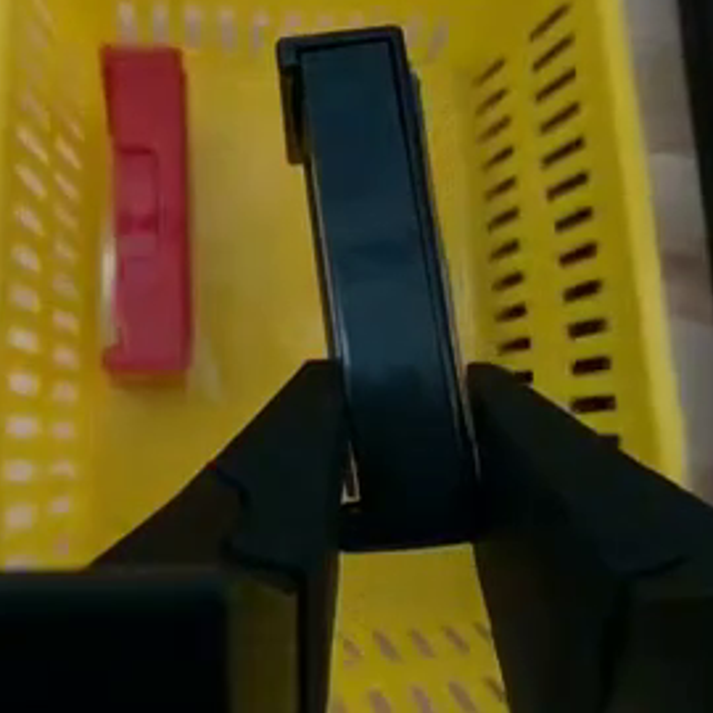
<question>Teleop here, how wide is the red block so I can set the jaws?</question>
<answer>0.5 in</answer>
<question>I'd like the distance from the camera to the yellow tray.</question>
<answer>6.6 in</answer>
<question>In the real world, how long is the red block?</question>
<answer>2.4 in</answer>
